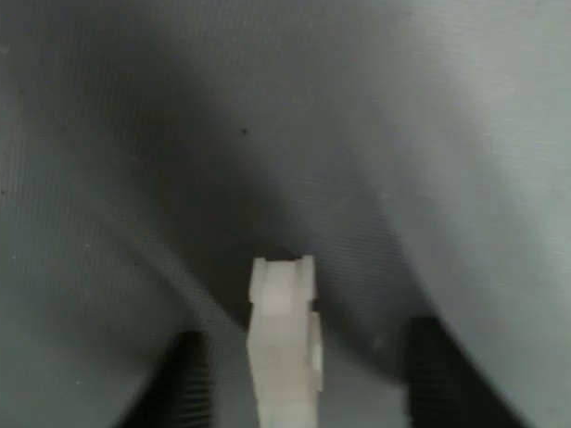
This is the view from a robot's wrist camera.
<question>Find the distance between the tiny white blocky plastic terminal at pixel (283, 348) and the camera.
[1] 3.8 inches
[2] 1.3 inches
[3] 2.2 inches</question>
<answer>1</answer>
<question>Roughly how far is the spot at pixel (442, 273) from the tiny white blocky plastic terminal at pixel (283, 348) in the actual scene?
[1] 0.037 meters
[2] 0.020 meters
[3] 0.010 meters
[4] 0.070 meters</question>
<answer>1</answer>
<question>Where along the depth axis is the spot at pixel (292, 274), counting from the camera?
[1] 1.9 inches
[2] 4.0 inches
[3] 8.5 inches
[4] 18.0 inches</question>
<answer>2</answer>
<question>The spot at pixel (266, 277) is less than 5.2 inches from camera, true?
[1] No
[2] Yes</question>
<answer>2</answer>
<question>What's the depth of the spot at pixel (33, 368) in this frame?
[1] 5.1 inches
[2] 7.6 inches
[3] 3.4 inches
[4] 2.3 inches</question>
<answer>1</answer>
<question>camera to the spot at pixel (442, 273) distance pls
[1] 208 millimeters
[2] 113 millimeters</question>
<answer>2</answer>
